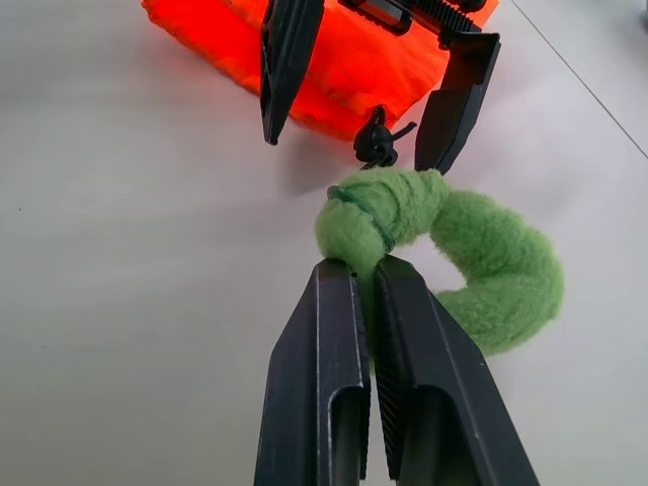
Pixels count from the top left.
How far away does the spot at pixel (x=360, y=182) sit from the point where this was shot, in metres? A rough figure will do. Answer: Its depth is about 0.10 m.
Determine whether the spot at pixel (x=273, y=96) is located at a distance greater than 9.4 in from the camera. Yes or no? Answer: No
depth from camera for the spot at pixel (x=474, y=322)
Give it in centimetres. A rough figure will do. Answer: That's 9 cm.
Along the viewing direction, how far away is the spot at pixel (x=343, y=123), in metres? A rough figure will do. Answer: It's roughly 0.20 m from the lens.
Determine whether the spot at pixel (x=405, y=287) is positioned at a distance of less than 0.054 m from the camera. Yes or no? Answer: No
